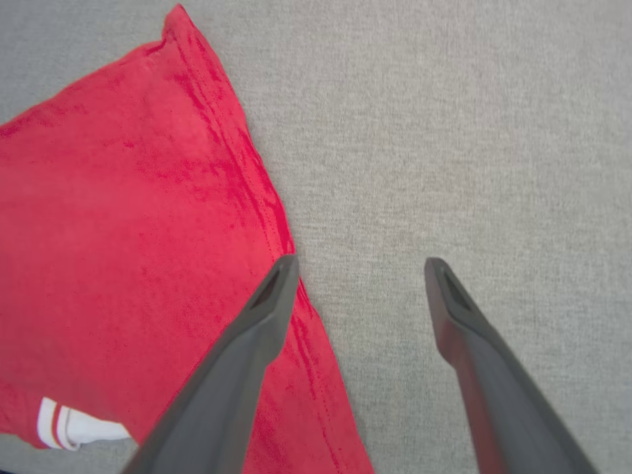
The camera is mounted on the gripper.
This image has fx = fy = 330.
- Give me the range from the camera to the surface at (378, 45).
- About 21.1 centimeters
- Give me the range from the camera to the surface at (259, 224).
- About 19.0 centimeters
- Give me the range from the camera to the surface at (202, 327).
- About 18.1 centimeters
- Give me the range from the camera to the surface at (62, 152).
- About 21.9 centimeters
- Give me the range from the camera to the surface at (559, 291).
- About 16.4 centimeters
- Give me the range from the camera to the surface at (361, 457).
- About 16.0 centimeters
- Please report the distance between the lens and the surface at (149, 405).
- About 17.5 centimeters
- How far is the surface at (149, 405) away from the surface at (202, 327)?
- About 4.7 centimeters
